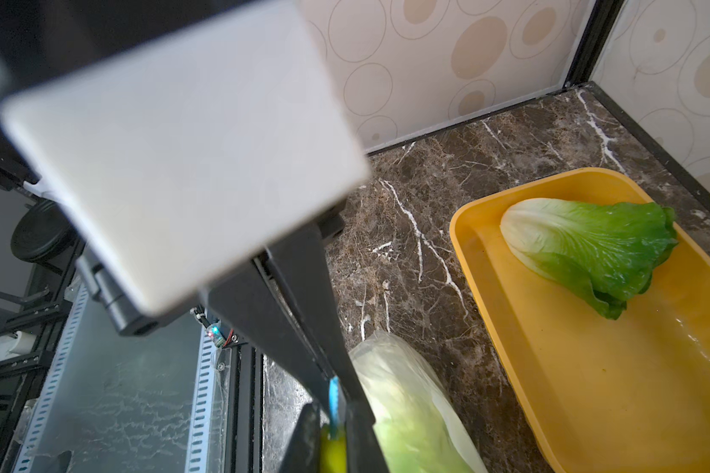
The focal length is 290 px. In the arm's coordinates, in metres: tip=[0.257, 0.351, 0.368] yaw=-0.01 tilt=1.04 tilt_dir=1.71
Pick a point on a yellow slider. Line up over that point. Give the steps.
Yellow slider: at (332, 454)
Going straight down, the gripper lands at: (333, 417)
Offset right in the image ≈ 0.002 m
Offset up in the image ≈ -0.010 m
Image right, in the arm's axes = (cos(yaw), sin(yaw)) = (cos(-0.01), sin(-0.01)) = (1.000, -0.010)
Image up, in the arm's axes = (-sin(yaw), cos(yaw)) = (0.010, 1.000)
Move = offset right * image right + offset up * image up = 0.002 * (1.000, -0.010) + (-0.010) * (0.010, 1.000) = (0.002, -0.010) m
New position = tip + move = (0.257, 0.351) + (0.002, -0.010) = (0.259, 0.341) m
Distance to move = sqrt(0.002^2 + (-0.010)^2) = 0.010 m
Lined up before moving (within 0.02 m)? 0.010 < 0.02, so yes
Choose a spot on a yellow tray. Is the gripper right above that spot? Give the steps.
Yellow tray: at (588, 421)
Going straight down, the gripper lands at: (333, 417)
Offset right in the image ≈ 0.224 m
Offset up in the image ≈ 0.016 m
Image right, in the arm's axes = (cos(yaw), sin(yaw)) = (cos(-0.01), sin(-0.01)) = (1.000, -0.010)
Image up, in the arm's axes = (-sin(yaw), cos(yaw)) = (0.010, 1.000)
Move = offset right * image right + offset up * image up = 0.224 * (1.000, -0.010) + 0.016 * (0.010, 1.000) = (0.224, 0.014) m
New position = tip + move = (0.257, 0.351) + (0.224, 0.014) = (0.481, 0.365) m
Distance to move = sqrt(0.224^2 + 0.014^2) = 0.224 m
Lined up (within 0.02 m)? 0.224 >= 0.02, so no
